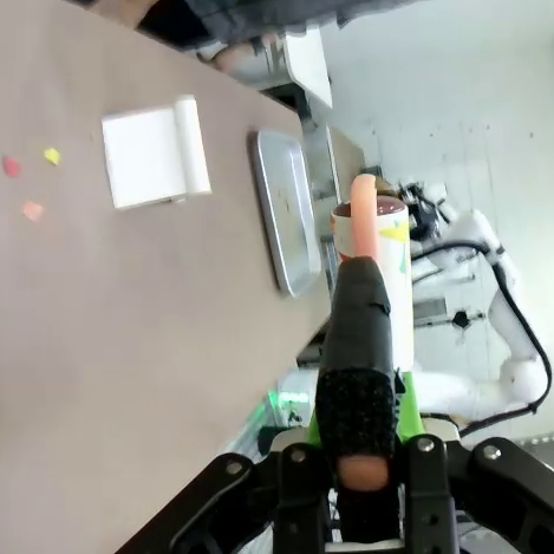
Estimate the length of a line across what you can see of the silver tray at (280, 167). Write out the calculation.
Physical span ≈ 38.1 cm
Edges: (273, 131), (302, 291)
Apparent span = sqrt((302 - 273)^2 + (291 - 131)^2) = 163 px
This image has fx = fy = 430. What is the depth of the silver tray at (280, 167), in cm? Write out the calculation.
Depth = focal length * physical span / apparent span = 430 * 38.1 / 163 = 100.5 cm
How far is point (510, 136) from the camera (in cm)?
347.1
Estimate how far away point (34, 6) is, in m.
0.277
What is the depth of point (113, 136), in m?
0.411
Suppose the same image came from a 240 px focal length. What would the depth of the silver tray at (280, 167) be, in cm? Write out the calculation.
Depth = focal length * physical span / apparent span = 240 * 38.1 / 163 = 56.1 cm
